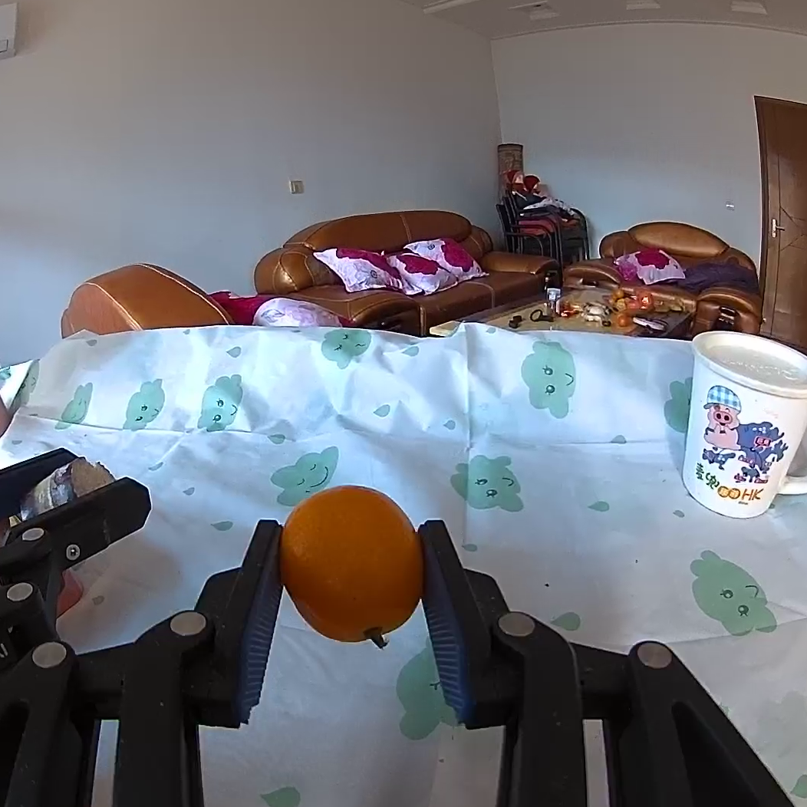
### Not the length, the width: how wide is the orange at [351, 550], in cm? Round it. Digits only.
3

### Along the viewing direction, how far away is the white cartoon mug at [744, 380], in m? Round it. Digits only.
0.19

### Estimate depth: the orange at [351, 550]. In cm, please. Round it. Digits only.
10

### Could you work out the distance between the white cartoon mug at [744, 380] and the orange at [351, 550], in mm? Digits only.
234

